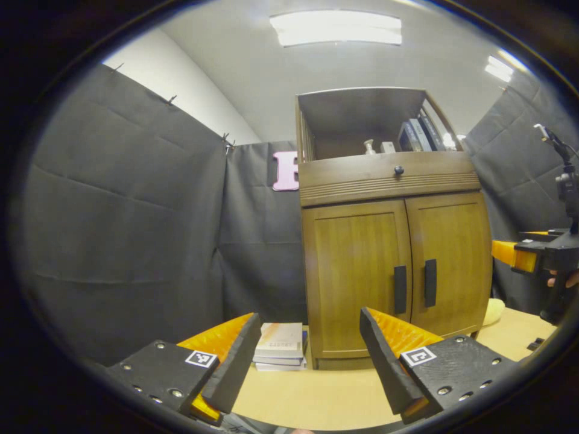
Input: the camera and the surface at [394, 251] less than 32 centimetres apart?
Options: Yes | No
Output: No
Input: the camera and the surface at [278, 191] less than 80 centimetres apart?
Options: No | Yes
Output: No
Input: the camera and the surface at [212, 122] less than 300 centimetres apart?
Options: Yes | No
Output: Yes
Input: the camera and the surface at [412, 125] less than 100 centimetres apart?
Options: Yes | No
Output: Yes
Input: the camera and the surface at [284, 325] less than 32 centimetres apart?
Options: Yes | No
Output: No
Input: the camera and the surface at [361, 283] less than 32 centimetres apart?
Options: No | Yes
Output: No
Input: Determine the distance from the surface at [278, 191] to the surface at [462, 294].
Options: 64.2 centimetres | 120.5 centimetres
Output: 120.5 centimetres
Input: From the camera, how far is the surface at [462, 294]?
Options: 29.2 centimetres | 50.9 centimetres
Output: 29.2 centimetres
